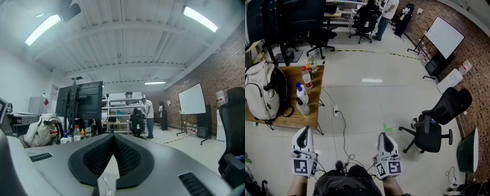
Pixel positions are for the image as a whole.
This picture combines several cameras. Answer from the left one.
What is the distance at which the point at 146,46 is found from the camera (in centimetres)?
186.2

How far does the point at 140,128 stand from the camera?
2462mm

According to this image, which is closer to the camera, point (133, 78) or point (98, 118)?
point (98, 118)

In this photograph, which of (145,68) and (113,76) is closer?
(145,68)

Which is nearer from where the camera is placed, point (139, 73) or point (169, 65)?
point (169, 65)

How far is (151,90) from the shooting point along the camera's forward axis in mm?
4471

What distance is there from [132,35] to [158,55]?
4.119 ft

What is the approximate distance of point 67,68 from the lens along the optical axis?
235.7 centimetres

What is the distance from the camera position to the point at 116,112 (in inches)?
148.39

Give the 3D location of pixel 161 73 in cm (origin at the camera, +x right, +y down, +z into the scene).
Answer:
(211.8, -129.0, 352.2)

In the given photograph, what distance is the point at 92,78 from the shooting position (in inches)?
136.43

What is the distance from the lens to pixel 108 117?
11.569ft

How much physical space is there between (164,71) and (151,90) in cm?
150.9

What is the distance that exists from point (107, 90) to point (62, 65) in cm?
286.1

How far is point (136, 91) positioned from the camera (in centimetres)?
446.4

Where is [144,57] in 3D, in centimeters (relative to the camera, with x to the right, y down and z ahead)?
(81.2, -147.4, 235.8)

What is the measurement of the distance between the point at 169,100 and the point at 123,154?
5.085 meters
